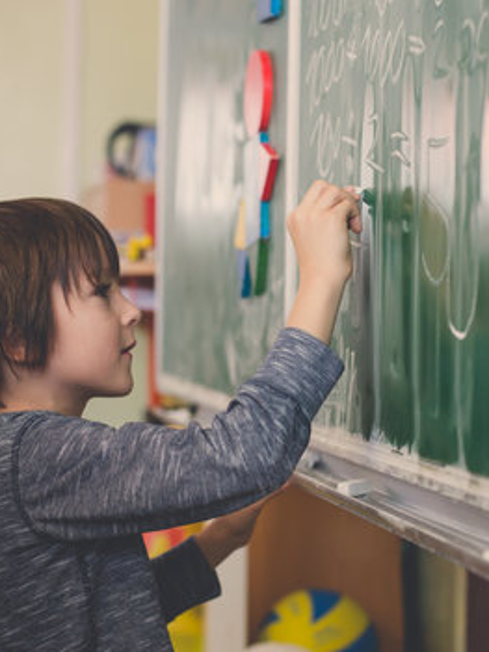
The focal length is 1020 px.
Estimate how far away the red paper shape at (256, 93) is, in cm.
131.9
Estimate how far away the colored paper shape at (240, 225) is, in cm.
141.2
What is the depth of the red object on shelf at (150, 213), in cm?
301.7
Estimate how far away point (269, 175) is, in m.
1.275
